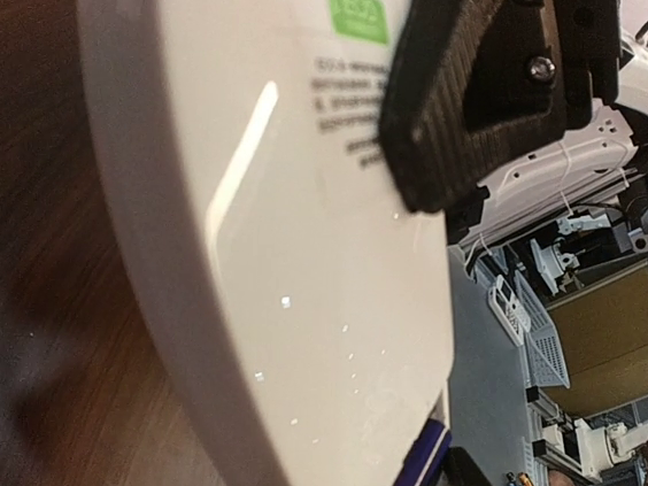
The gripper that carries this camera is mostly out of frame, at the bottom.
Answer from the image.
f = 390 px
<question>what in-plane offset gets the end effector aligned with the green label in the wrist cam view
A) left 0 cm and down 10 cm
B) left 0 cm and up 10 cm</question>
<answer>B</answer>
